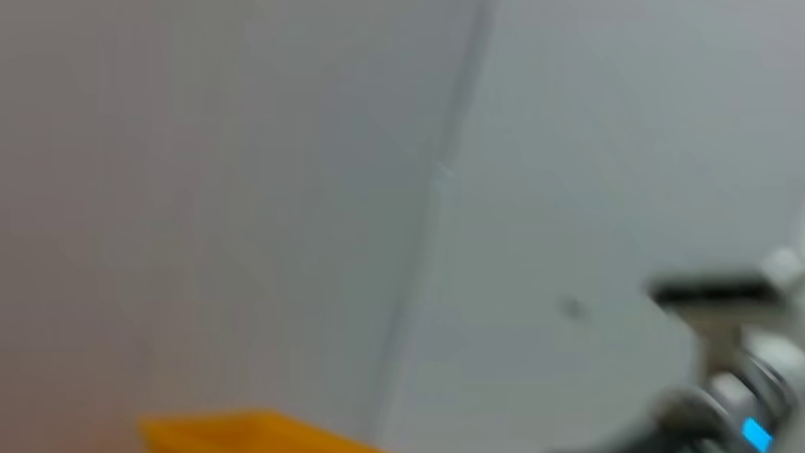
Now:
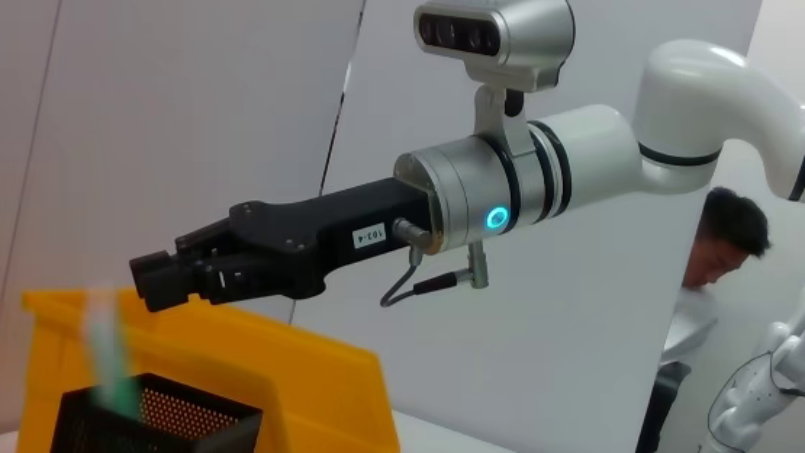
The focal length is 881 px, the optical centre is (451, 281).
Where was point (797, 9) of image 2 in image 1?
out of view
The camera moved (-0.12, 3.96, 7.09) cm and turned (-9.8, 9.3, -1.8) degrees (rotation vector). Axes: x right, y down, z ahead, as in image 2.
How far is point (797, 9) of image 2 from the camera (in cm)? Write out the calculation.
Same point in image 1: out of view, so can't triangulate
Depth by eye ≈ 242.2 cm
